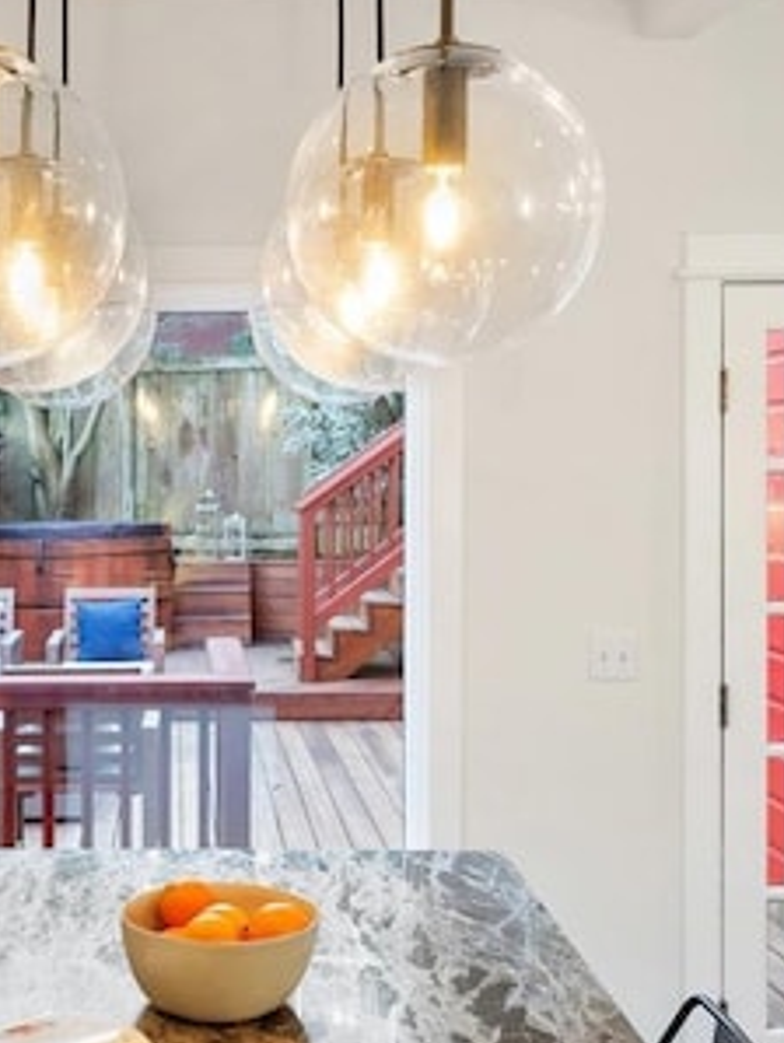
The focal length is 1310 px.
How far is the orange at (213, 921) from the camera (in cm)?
163.3
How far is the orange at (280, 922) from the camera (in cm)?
167.5
